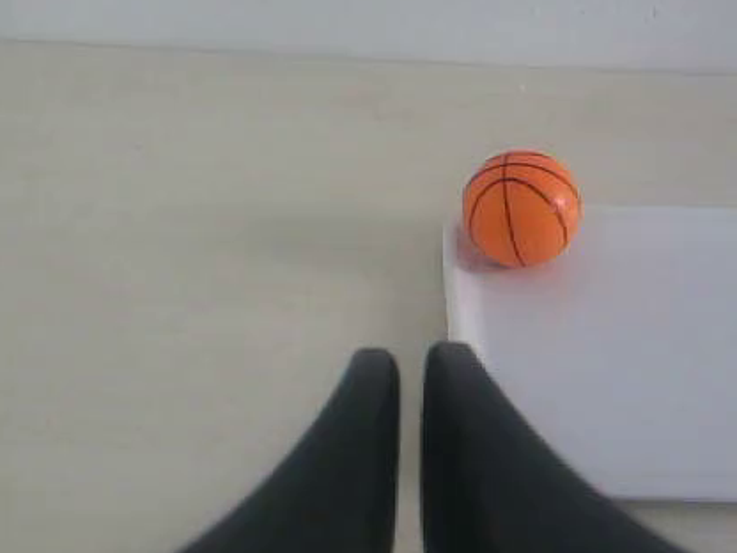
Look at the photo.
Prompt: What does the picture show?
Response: The picture shows a toy basketball in a white tray on a light surface, seen past a gripper's dark fingers.

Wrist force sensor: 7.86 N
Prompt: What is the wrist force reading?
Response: 7.86 N

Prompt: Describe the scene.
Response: A small orange ball with black basketball lines sits in the corner of a shallow white tray. The tray rests on a pale, wood-like surface. Two dark gripper fingers reach in from the bottom of the view.

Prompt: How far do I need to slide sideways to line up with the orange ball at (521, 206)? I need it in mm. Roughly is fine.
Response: right by 52

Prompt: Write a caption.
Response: A mini basketball rests in the corner of a white tray.

